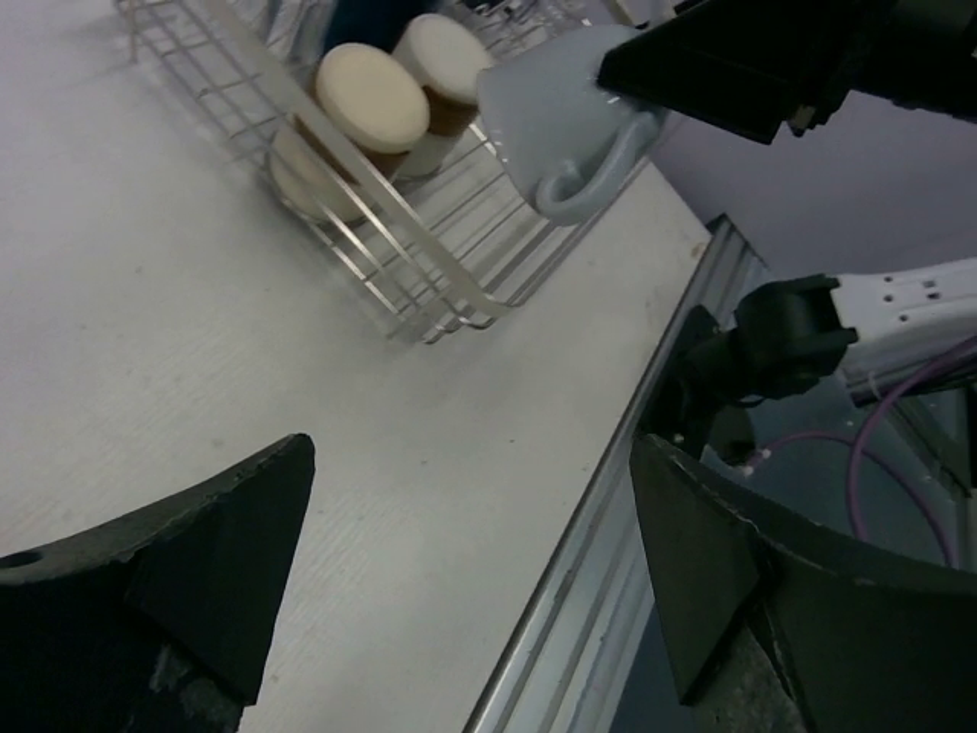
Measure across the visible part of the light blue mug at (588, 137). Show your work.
Physical span ≈ 8.1 cm
Edge pixels: (543, 44), (616, 193)
Span in pixels = √((616 - 543)² + (193 - 44)²) = 166 px
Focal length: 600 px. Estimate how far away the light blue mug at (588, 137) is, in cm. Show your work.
Distance from the camera = focal length · physical span / span in pixels = 600 · 8.1 / 166 = 29.3 cm
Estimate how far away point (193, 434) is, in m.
0.31
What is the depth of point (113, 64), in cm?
35.9
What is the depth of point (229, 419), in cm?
32.6
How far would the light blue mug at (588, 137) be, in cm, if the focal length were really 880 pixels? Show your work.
Distance from the camera = focal length · physical span / span in pixels = 880 · 8.1 / 166 = 42.9 cm
